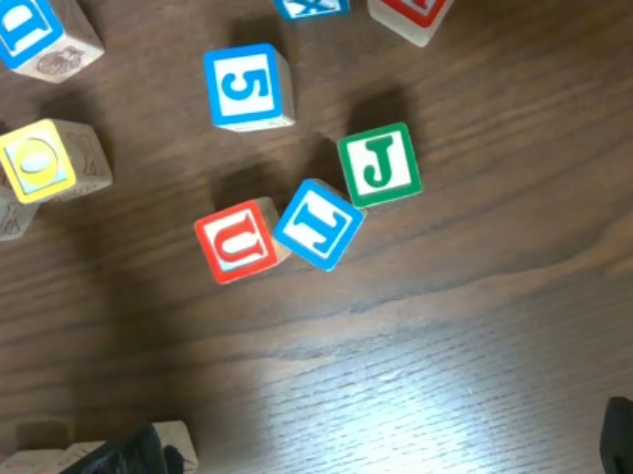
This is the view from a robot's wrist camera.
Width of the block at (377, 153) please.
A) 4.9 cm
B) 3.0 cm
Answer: B
